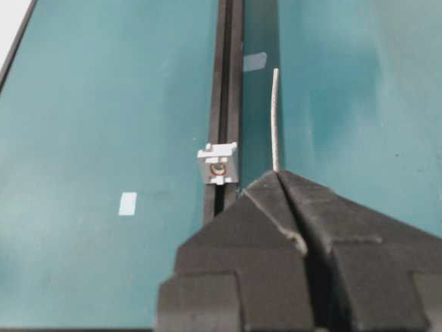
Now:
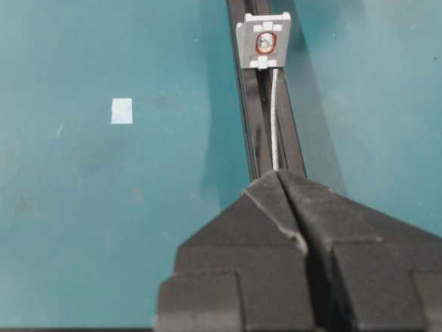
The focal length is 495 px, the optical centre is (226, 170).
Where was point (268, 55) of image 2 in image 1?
[223, 175]
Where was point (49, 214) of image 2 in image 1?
[65, 289]
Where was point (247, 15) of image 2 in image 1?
[199, 151]
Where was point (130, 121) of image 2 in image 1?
[133, 213]
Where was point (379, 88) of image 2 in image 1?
[340, 183]
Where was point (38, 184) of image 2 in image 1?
[61, 265]
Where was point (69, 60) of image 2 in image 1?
[95, 158]
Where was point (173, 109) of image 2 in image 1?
[166, 202]
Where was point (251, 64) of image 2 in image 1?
[211, 181]
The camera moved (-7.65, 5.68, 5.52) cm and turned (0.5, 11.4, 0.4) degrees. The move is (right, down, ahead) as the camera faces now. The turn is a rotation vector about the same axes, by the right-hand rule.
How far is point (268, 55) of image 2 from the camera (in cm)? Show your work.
In image 1: (223, 175)
Lens distortion: small
Without the rotation = (223, 175) rotated by (-0.5, -11.4, -0.4) degrees = (123, 180)
Shift in x = 123 - 268 = -145 px
Pixels from centre = 123 - 226 = -103 px
Depth = (focal length × move right - pixels from centre × move ahead) / shift = (495 × (-7.65) - (-103) × 5.52) / (-145) = (-3786.75 - (-568.56)) / (-145) = -3218.19 / (-145) = 22.2 cm
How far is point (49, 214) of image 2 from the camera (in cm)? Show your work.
In image 1: (65, 289)
Lens distortion: small
Without the rotation = (65, 289) rotated by (-0.5, -11.4, -0.4) degrees = (-53, 306)
Shift in x = -53 - 49 = -102 px
Pixels from centre = -53 - 226 = -279 px
Depth = (focal length × move right - pixels from centre × move ahead) / shift = (495 × (-7.65) - (-279) × 5.52) / (-102) = (-3786.75 - (-1540.08)) / (-102) = -2246.67 / (-102) = 22.0 cm
